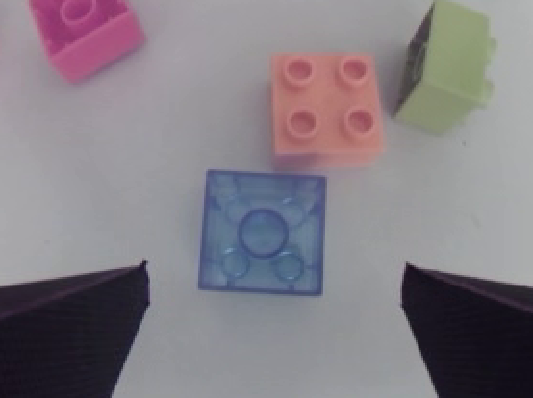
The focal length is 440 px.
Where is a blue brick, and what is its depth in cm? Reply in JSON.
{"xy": [262, 241], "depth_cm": 11.1}
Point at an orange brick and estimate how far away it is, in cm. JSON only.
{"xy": [326, 87], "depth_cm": 12.4}
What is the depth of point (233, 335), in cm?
12.4
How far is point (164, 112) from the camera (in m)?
0.14
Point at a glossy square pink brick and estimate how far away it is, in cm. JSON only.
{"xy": [91, 31], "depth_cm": 12.3}
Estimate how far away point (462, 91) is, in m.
0.11
